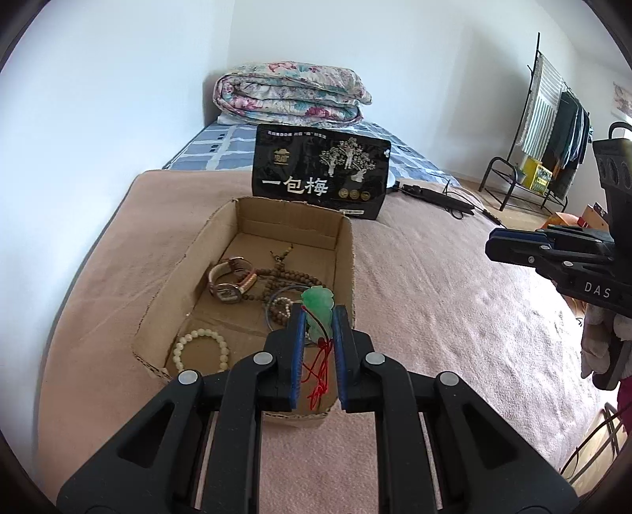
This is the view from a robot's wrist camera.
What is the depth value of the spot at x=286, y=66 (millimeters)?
About 853 millimeters
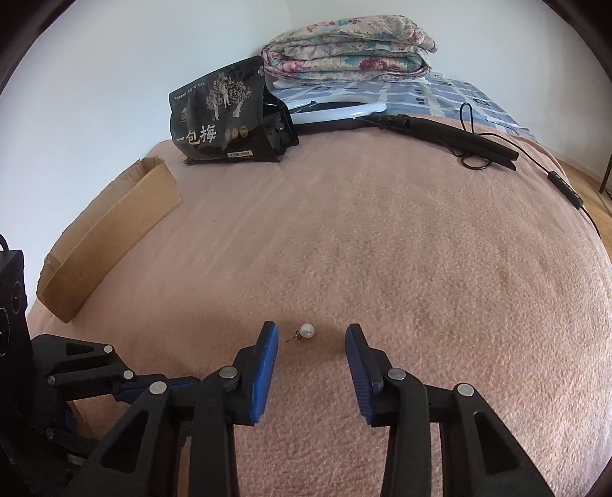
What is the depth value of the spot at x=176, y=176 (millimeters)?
About 370 millimeters
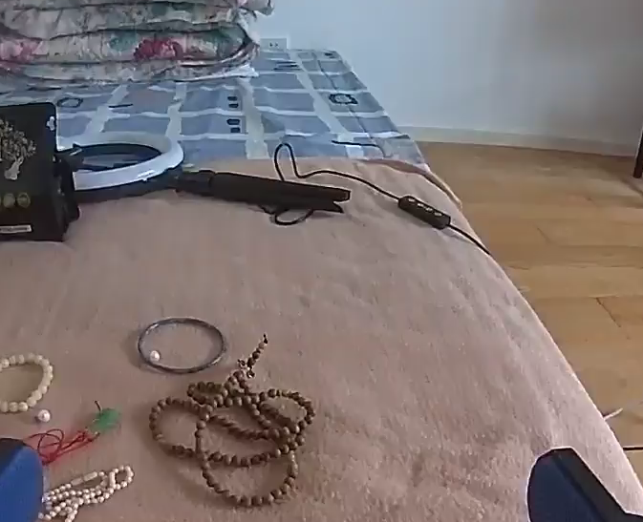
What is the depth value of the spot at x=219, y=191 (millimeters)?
About 703 millimeters
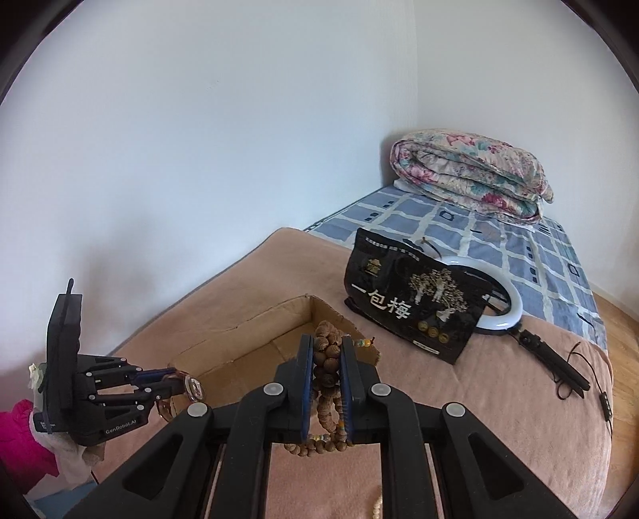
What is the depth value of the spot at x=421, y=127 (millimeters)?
About 1183 millimeters
